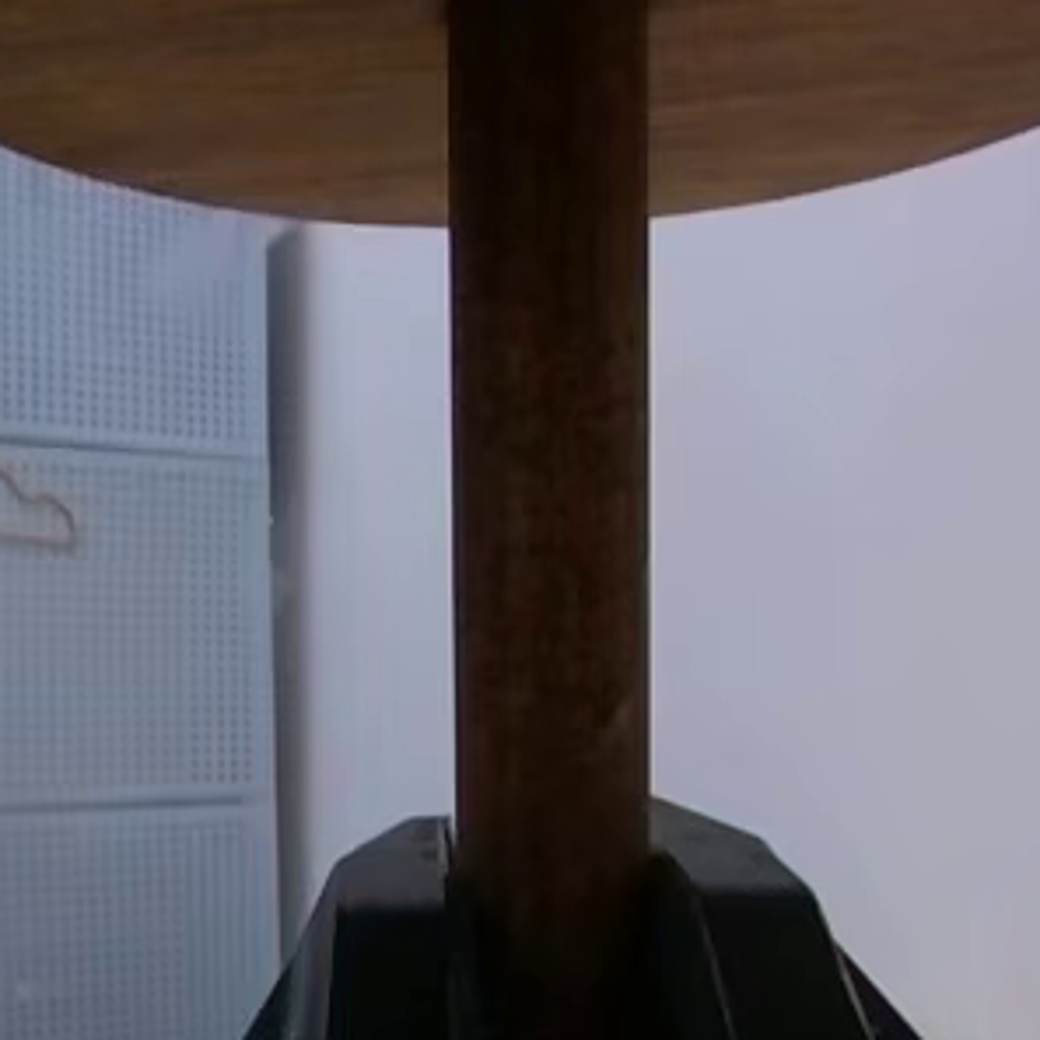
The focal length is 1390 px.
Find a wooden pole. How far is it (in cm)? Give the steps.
Position in the image: (544, 43)
Endpoints: (456, 768), (646, 768)
Size in the image = 646 − 456 = 190 px
True size ≈ 1.1 cm
Distance = focal length × true size ÷ size in the image = 1390 × 1.1 ÷ 190 = 8.0 cm
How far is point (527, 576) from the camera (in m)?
0.081
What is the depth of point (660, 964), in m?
0.076
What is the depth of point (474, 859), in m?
0.083
